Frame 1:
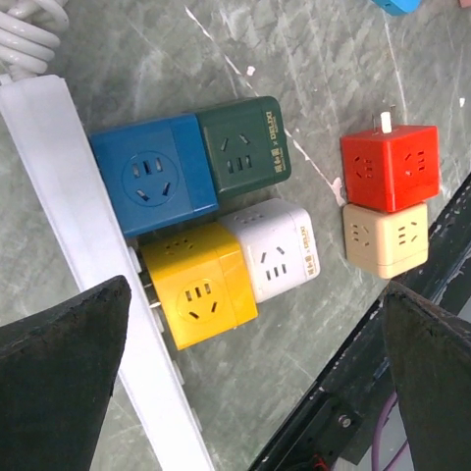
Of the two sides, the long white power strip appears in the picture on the left.
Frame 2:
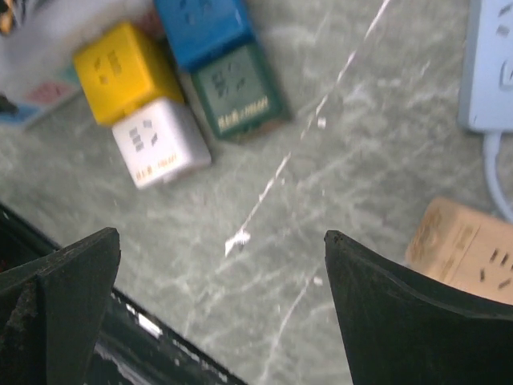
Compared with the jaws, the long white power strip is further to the right in the image.
